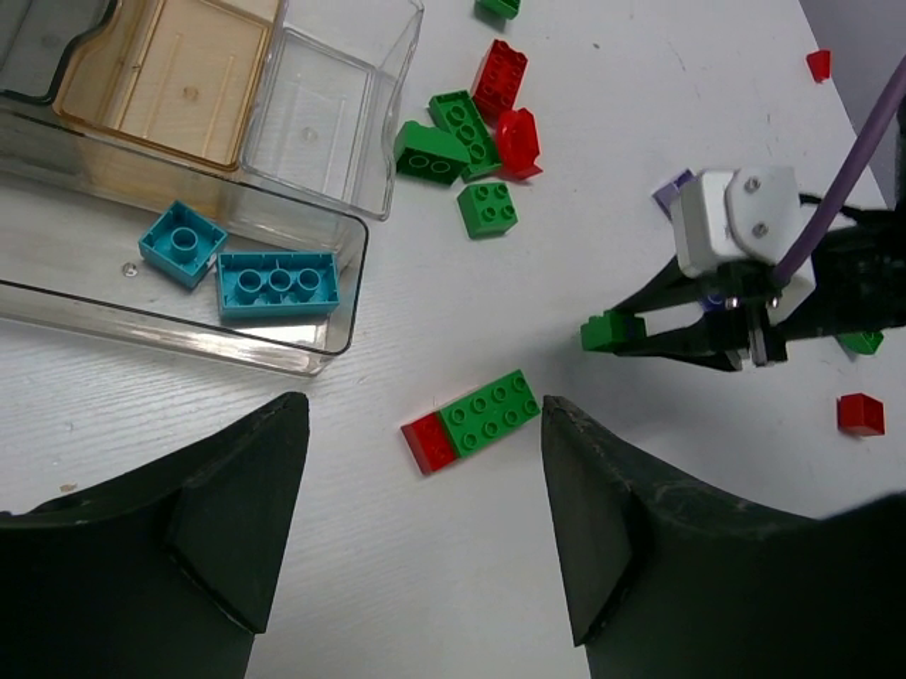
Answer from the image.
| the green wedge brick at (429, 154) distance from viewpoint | 370 mm |
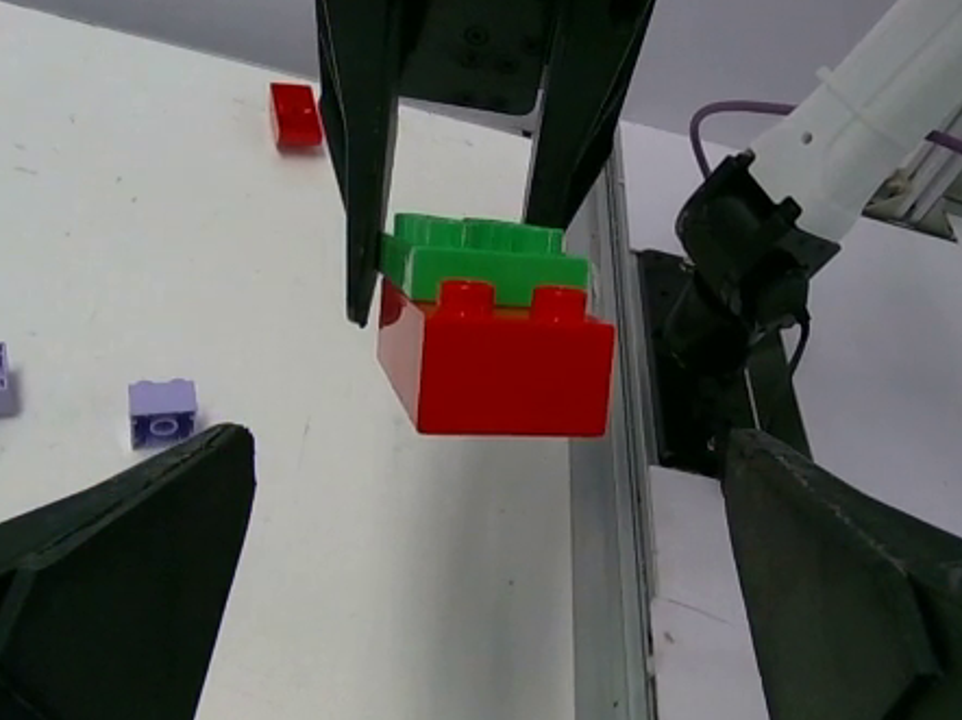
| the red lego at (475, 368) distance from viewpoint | 134 mm |
